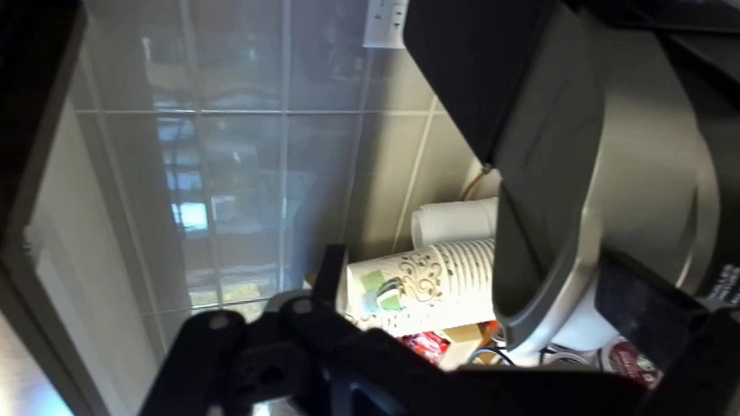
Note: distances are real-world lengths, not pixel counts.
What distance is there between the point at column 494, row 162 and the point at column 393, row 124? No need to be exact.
36 centimeters
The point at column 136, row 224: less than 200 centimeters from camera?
yes
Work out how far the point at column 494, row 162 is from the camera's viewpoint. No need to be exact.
30 centimeters
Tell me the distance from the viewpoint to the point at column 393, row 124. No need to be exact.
65 centimeters
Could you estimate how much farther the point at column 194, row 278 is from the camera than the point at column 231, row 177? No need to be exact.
13 centimeters
